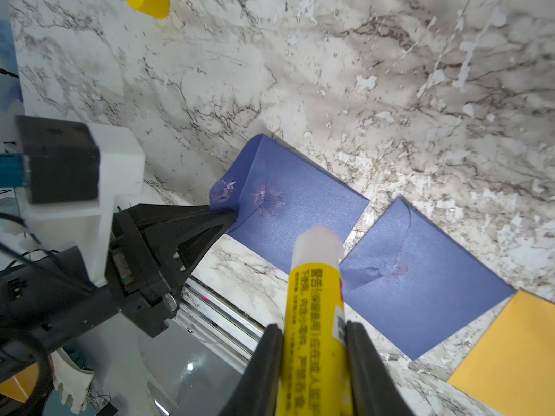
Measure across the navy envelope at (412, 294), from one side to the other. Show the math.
Real size ≈ 10.8 cm
Opposite edges: (380, 332), (457, 243)
Apparent size = √((457 - 380)² + (332 - 243)²) = 118 px
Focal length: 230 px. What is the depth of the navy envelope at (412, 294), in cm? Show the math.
Distance = focal length × real size / apparent size = 230 × 10.8 / 118 = 21.1 cm
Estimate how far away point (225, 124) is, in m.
0.230
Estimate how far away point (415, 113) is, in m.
0.169
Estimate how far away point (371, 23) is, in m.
0.164
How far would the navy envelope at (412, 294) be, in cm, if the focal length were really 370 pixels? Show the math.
Distance = focal length × real size / apparent size = 370 × 10.8 / 118 = 33.9 cm
